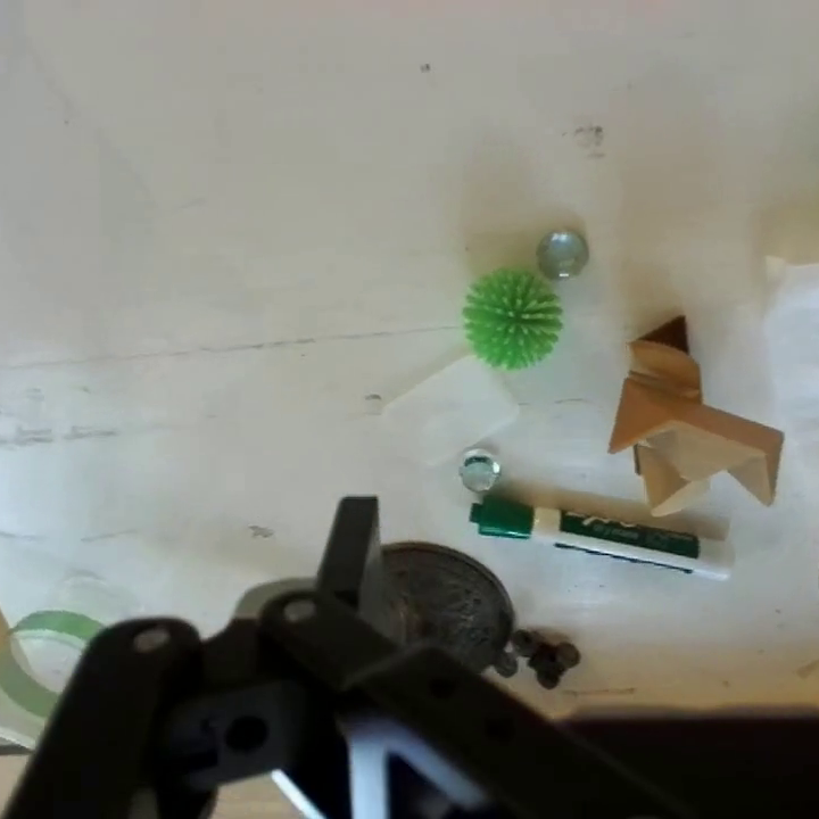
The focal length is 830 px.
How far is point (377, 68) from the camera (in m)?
0.290
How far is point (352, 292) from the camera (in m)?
0.336
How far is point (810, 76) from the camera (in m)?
0.281
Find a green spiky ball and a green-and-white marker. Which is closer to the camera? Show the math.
Green spiky ball: pixel (513, 305), depth ≈ 30.7 cm
Green-and-white marker: pixel (503, 519), depth ≈ 37.4 cm
Depths: 30.7 < 37.4
Closer: green spiky ball
